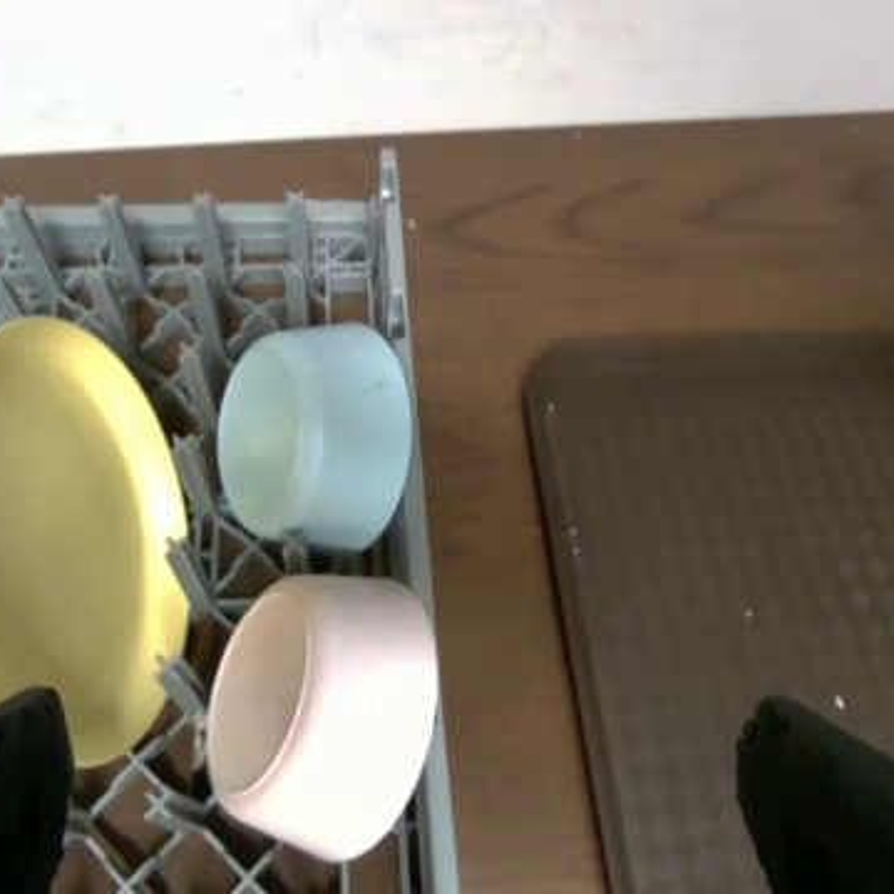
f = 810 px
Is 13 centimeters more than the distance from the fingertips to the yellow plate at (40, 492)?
No

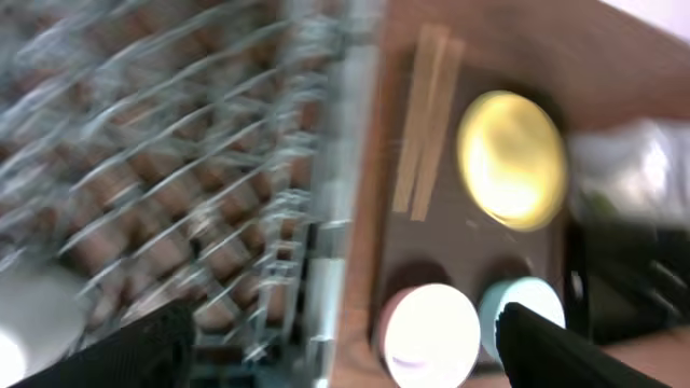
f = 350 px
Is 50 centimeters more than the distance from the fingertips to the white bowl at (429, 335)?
Yes

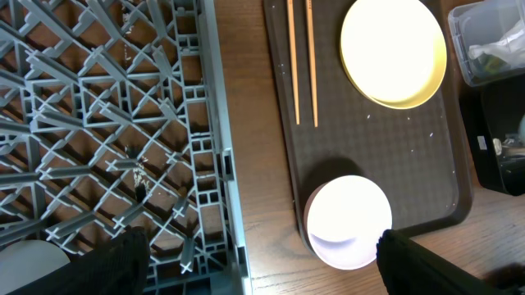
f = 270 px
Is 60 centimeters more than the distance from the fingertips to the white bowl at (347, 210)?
Yes

